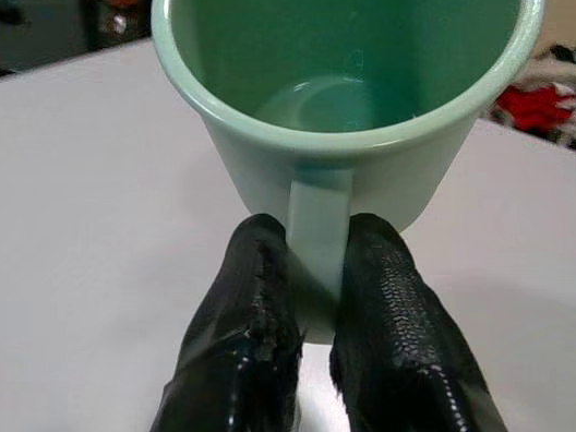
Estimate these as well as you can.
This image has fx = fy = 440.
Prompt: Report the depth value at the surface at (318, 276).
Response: 8.2 cm

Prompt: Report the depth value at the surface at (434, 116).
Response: 7.5 cm

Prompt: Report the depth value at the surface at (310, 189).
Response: 8.1 cm

